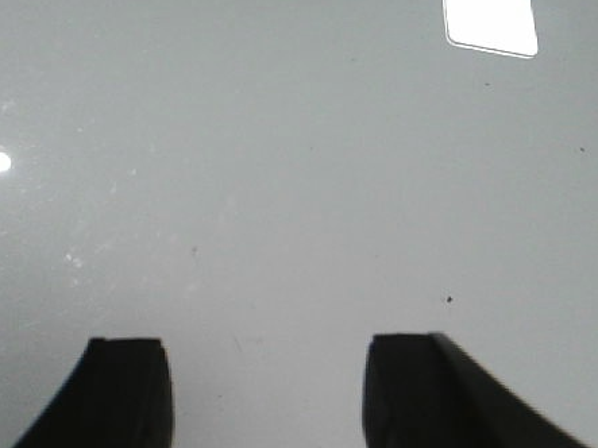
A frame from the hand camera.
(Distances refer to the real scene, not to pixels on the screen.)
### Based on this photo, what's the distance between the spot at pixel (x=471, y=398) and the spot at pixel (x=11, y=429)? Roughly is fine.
28 cm

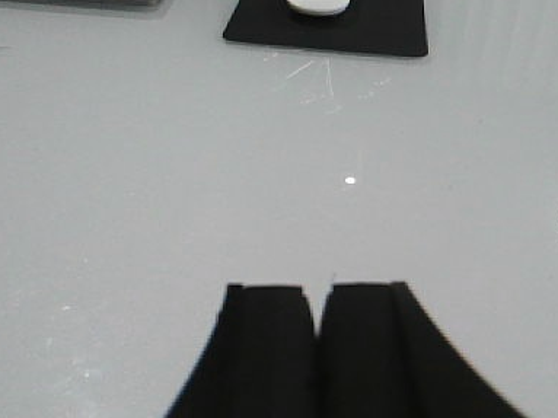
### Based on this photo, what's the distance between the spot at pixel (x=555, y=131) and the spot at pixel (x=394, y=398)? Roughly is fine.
42 cm

